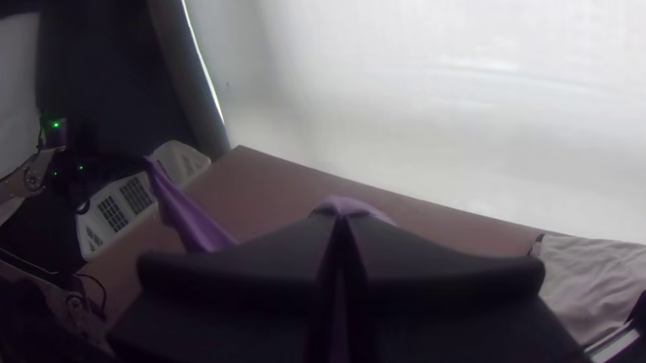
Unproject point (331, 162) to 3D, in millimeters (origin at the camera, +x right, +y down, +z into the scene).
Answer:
(27, -60, 892)

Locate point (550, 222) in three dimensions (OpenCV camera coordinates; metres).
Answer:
(0.507, 0.116, 0.505)

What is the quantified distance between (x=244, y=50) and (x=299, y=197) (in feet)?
1.770

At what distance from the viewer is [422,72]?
0.527 meters

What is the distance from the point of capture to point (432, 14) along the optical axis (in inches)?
17.23

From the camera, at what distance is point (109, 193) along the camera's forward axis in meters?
0.951

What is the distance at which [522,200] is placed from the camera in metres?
0.531

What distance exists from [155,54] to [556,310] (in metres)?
1.918

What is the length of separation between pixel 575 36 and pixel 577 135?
0.606 feet

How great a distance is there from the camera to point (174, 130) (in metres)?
1.617

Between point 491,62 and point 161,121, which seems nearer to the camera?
point 491,62

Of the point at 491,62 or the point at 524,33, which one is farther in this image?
the point at 491,62

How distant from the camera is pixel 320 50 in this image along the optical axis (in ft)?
2.180

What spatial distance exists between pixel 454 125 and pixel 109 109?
1.666 meters

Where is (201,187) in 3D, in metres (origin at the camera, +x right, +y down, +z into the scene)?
(-0.360, 0.026, 0.806)

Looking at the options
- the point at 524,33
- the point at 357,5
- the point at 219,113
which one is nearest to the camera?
the point at 524,33

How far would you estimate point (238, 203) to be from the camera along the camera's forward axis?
70.7 centimetres

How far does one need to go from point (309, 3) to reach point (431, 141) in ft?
1.427

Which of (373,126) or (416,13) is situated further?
(373,126)

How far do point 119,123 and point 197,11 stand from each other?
868mm

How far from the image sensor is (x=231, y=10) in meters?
0.785

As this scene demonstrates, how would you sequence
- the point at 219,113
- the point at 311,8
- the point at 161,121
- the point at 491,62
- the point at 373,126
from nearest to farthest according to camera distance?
the point at 491,62, the point at 311,8, the point at 373,126, the point at 219,113, the point at 161,121

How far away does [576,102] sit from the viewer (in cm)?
34.6
